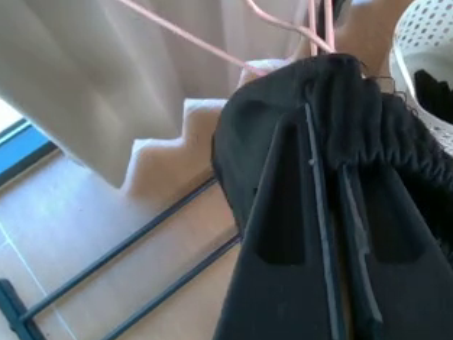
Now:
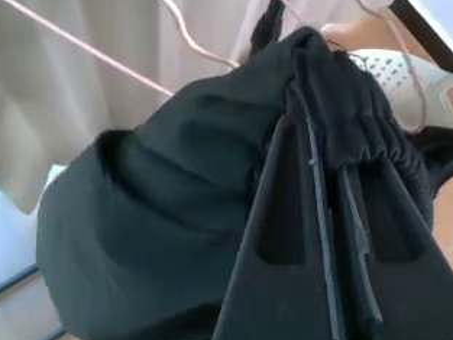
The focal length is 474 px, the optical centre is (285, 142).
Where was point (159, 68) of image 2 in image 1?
[224, 32]
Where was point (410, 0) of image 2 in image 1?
out of view
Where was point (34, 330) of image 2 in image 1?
[137, 296]
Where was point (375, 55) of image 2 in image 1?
out of view
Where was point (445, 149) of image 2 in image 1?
out of view
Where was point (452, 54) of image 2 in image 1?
out of view
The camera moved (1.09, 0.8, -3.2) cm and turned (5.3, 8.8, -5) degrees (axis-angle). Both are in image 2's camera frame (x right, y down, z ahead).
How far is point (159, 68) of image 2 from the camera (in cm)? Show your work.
Match in image 1: (224, 32)
Lens distortion: small
Without the rotation = (224, 32) rotated by (-5.3, -8.8, 5) degrees = (158, 67)
Parallax in x = 158 − 159 = -1 px, too small to triangulate
Estimated depth ≈ 101.9 cm
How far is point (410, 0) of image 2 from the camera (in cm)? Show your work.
Match in image 1: out of view, so can't triangulate
Estimated depth ≈ 169.4 cm
